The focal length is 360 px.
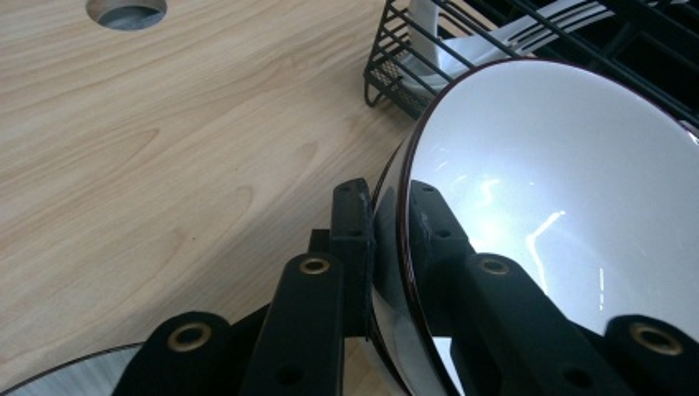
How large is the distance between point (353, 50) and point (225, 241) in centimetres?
17.4

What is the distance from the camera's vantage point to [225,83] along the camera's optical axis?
0.762ft

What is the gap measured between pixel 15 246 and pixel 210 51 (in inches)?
6.16

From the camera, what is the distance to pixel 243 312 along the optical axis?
0.560 feet

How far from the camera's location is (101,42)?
0.228m

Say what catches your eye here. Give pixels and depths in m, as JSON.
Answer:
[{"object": "bowl", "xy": [561, 190], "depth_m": 0.174}]

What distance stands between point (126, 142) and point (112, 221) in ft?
0.158

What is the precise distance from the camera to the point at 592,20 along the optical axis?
0.543 feet

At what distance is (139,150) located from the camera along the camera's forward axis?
0.198 meters

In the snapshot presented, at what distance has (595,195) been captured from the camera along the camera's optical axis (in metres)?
0.170

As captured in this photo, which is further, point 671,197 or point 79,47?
point 79,47

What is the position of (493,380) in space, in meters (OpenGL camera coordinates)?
(0.025, -0.031, -0.061)

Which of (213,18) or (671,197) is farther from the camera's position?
(213,18)

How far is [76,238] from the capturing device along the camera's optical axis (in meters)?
0.171

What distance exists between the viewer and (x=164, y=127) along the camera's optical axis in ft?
0.682

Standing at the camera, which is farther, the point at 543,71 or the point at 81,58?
the point at 81,58

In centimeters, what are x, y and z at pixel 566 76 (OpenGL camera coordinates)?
(8.6, 4.8, -14.1)

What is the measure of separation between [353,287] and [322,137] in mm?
159
